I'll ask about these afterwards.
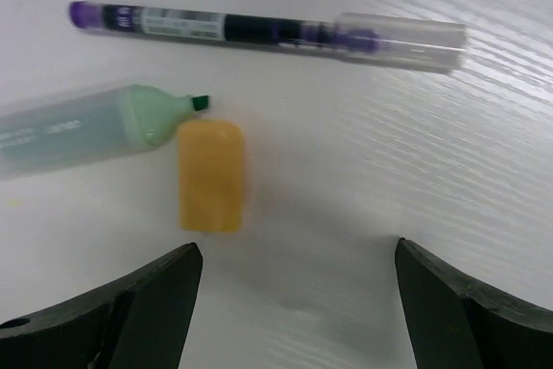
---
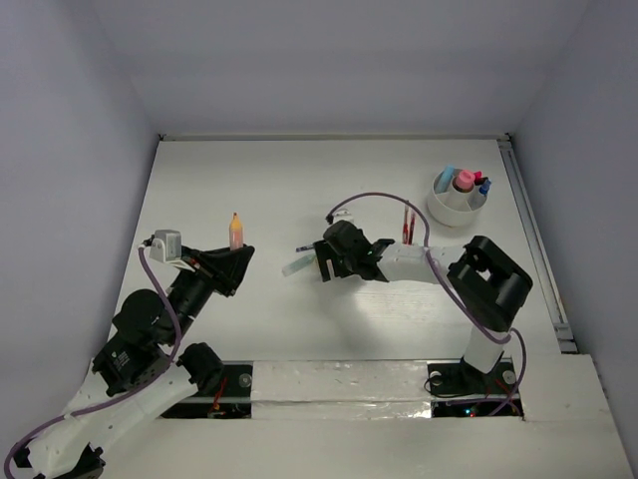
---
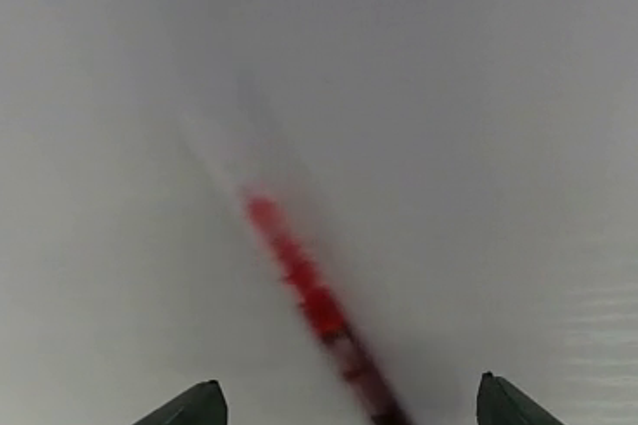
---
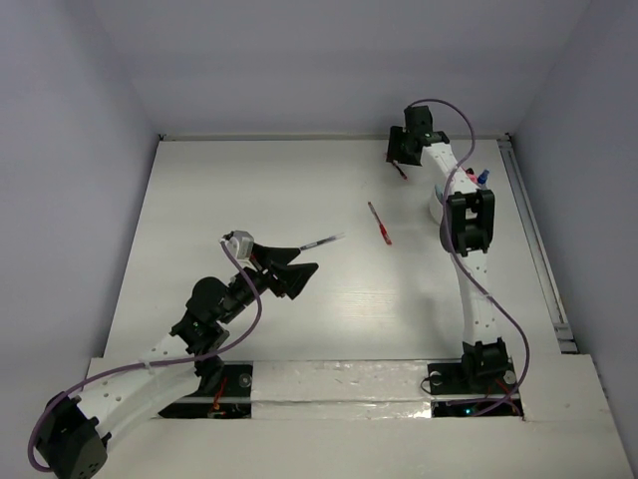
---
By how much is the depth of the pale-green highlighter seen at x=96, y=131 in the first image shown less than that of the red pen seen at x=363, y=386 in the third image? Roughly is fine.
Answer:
41 millimetres
